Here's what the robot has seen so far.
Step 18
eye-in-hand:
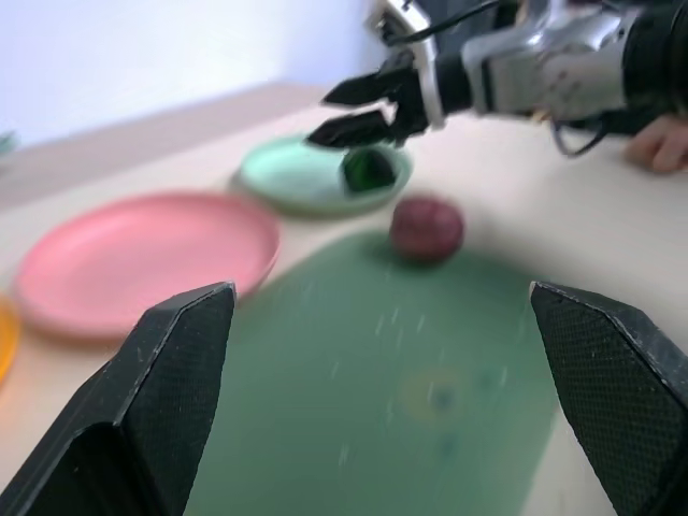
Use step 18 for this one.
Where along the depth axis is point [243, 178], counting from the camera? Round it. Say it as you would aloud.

forty-five centimetres

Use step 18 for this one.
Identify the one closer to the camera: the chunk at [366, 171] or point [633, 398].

point [633, 398]

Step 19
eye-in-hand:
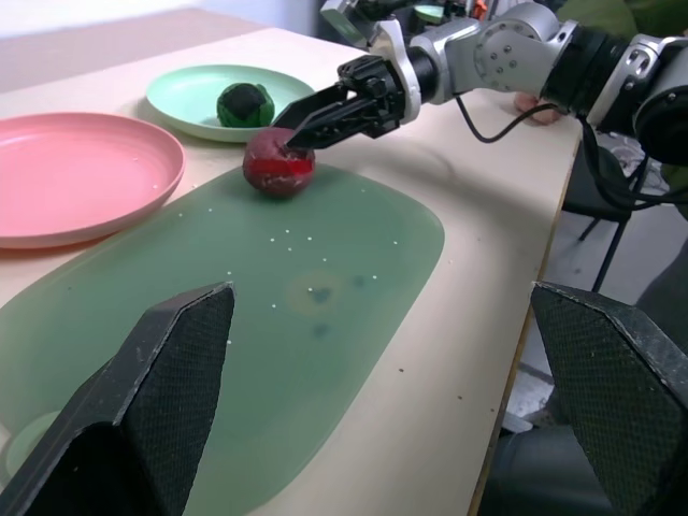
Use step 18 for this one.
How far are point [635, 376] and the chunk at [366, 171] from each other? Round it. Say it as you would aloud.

thirty-eight centimetres

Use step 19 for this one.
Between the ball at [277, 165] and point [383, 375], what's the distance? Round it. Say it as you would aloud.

eighteen centimetres

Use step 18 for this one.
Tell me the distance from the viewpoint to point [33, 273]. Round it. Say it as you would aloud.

thirty-one centimetres

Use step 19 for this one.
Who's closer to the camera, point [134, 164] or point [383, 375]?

point [383, 375]

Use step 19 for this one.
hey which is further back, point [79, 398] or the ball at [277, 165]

the ball at [277, 165]

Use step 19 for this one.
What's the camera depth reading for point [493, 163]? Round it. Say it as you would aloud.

forty-eight centimetres

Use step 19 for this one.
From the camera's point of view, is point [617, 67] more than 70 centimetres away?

no

